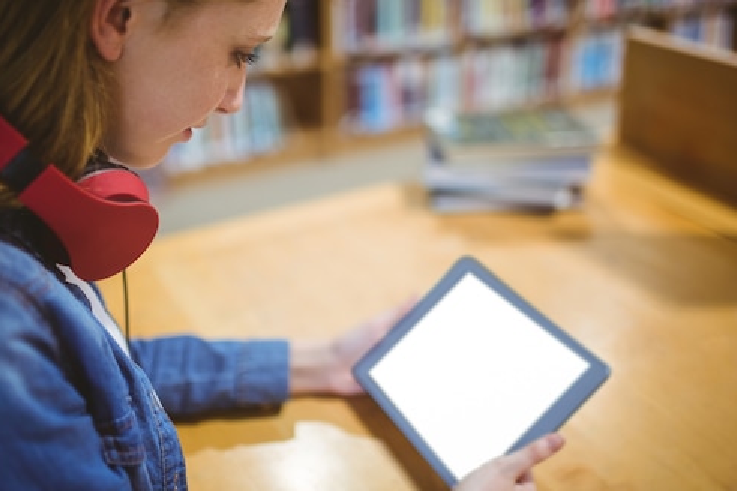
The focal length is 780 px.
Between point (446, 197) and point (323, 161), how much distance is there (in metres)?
2.05

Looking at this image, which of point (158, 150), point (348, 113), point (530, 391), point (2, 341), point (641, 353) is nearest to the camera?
point (2, 341)

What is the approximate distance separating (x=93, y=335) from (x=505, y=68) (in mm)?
3315

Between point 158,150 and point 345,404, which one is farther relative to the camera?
point 345,404

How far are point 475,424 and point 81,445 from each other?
410 mm

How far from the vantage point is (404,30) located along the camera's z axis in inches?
130

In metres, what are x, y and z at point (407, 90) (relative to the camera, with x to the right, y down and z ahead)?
(0.17, -0.68, 3.42)

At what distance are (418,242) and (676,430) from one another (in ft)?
1.64

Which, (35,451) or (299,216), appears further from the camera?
(299,216)

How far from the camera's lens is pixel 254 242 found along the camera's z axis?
48.5 inches

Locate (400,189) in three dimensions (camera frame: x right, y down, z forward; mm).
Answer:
(56, -99, 1392)

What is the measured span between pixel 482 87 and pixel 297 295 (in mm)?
2729

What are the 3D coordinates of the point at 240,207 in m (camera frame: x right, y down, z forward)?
(-0.49, -0.15, 3.00)

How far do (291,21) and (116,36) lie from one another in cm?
260

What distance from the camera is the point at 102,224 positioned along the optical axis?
0.56 m

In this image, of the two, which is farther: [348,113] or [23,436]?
[348,113]

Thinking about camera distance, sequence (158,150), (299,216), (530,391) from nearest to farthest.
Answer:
(158,150) → (530,391) → (299,216)

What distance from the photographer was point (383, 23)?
10.6 feet

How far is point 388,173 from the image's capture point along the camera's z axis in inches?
129

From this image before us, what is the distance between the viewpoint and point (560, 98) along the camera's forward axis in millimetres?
3856

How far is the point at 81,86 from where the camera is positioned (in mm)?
525

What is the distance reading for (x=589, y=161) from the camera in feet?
4.26

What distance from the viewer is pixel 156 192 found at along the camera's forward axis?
115 inches
